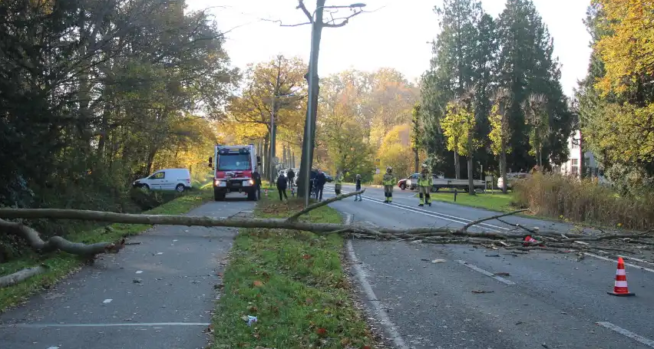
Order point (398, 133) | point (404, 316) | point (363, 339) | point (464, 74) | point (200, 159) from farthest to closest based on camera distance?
point (398, 133) → point (464, 74) → point (200, 159) → point (404, 316) → point (363, 339)

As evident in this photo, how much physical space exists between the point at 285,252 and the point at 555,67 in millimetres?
60493

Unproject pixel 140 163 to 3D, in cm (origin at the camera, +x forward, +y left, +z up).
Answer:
(3550, 1033, 59)

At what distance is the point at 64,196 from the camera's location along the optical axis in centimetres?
1889

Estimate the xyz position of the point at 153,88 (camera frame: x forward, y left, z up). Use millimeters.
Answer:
(22050, 5970, 2964)

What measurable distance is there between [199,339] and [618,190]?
77.3ft

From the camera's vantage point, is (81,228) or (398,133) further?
(398,133)

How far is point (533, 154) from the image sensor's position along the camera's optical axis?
56894 millimetres

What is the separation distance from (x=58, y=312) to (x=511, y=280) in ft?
23.2

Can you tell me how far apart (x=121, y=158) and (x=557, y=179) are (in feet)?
62.2

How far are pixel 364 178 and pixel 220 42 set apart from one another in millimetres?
45711

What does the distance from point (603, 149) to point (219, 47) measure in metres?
17.5

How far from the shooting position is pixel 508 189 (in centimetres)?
5919

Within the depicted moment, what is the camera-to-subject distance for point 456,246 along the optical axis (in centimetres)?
1598

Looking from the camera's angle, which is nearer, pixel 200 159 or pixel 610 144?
pixel 610 144

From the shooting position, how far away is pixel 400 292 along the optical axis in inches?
391

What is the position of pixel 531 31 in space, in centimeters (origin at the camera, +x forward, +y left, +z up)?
(6841, -2094, 1469)

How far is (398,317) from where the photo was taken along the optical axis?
27.3ft

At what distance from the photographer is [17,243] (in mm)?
13936

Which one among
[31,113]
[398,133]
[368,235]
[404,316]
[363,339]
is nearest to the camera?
[363,339]

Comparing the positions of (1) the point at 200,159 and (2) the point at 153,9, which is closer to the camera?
(2) the point at 153,9

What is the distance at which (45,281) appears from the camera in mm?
9938

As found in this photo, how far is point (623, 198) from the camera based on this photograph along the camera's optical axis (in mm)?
22263
